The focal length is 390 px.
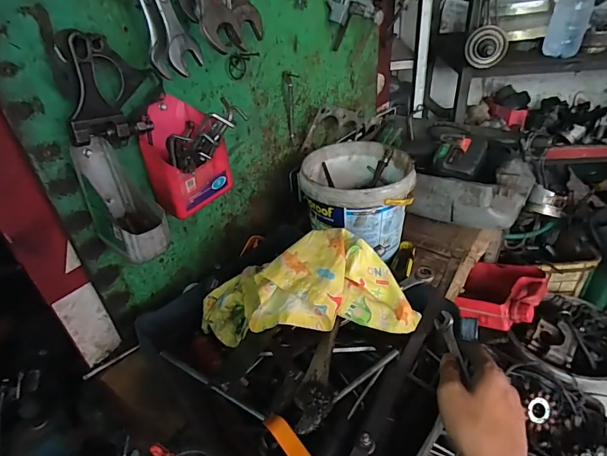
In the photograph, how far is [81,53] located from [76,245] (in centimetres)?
23.8

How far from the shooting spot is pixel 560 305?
1.34 meters

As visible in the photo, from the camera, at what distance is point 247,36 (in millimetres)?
634

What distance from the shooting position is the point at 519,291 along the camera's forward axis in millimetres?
1018

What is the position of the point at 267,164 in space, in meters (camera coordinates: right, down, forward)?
(-0.070, -0.124, 0.770)

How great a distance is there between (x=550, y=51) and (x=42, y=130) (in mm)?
1323

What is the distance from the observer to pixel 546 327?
3.740 feet

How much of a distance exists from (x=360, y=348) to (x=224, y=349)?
202mm

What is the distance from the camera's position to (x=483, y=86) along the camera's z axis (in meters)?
1.72

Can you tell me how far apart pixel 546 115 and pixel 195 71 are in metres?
1.48

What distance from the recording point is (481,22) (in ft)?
3.48

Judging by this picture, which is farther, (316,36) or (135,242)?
(316,36)

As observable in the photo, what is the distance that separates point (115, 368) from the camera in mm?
627

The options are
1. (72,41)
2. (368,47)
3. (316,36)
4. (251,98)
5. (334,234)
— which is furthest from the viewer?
(368,47)

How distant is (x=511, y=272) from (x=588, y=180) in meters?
1.15

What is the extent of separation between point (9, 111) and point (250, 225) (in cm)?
43.9

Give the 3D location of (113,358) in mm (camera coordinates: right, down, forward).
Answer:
(-310, 213, 640)

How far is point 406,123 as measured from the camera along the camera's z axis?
3.512ft

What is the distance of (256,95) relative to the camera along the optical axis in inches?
27.20

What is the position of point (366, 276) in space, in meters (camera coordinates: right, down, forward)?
(0.091, 0.071, 0.570)

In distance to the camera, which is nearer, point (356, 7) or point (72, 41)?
point (72, 41)

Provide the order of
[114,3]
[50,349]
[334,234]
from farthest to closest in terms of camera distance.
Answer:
[50,349] → [334,234] → [114,3]

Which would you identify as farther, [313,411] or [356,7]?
[356,7]
